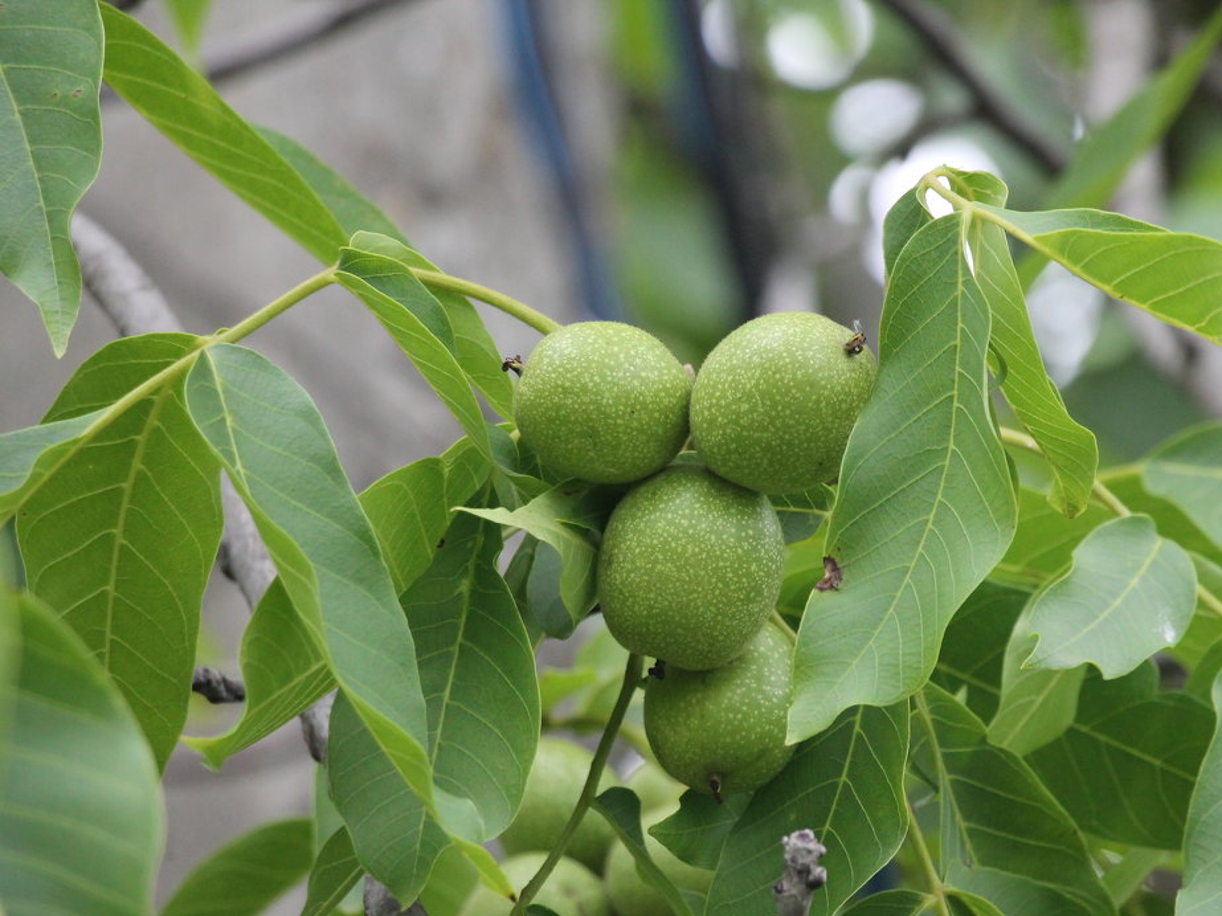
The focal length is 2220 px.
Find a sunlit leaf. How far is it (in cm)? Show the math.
Location: (908, 494)
Edges: (824, 727), (956, 223)
Span in the image = √((956 − 824)² + (727 − 223)²) = 521 px
Physical span ≈ 11.7 cm
Distance from the camera = focal length × physical span ÷ span in the image = 2220 × 11.7 ÷ 521 = 49.9 cm
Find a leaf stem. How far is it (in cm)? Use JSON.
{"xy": [581, 804], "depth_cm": 54.0}
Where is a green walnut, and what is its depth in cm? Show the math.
Location: (689, 568)
Edges: (659, 659), (716, 477)
Span in the image = √((716 − 659)² + (659 − 477)²) = 191 px
Physical span ≈ 4.5 cm
Distance from the camera = focal length × physical span ÷ span in the image = 2220 × 4.5 ÷ 191 = 52.3 cm
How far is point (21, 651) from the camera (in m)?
0.39
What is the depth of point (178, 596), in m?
0.53
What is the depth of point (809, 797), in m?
0.53
